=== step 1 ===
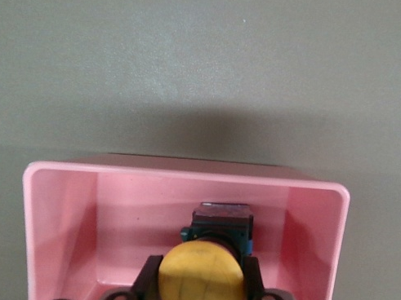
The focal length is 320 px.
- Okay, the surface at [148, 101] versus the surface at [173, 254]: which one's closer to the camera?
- The surface at [173, 254]
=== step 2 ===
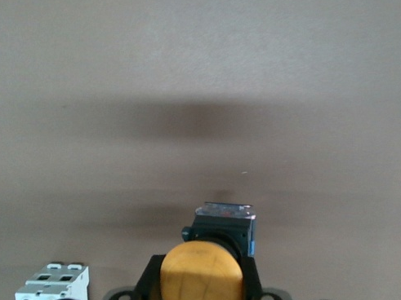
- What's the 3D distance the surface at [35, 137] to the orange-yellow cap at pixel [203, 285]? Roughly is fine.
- 19 centimeters
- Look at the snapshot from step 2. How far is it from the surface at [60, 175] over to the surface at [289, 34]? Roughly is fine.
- 21 centimeters
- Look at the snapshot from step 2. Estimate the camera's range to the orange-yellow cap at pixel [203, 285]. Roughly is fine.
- 13 centimeters
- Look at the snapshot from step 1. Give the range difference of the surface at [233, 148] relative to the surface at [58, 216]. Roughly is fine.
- 5 centimeters
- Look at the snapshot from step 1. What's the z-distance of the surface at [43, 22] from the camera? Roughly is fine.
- 20 centimeters
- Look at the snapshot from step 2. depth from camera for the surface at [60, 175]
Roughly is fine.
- 26 centimeters
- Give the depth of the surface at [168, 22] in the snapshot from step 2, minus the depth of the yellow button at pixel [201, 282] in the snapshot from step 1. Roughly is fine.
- 10 centimeters
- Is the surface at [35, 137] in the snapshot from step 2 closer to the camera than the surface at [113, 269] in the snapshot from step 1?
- No
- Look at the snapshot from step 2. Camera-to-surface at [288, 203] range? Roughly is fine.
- 25 centimeters
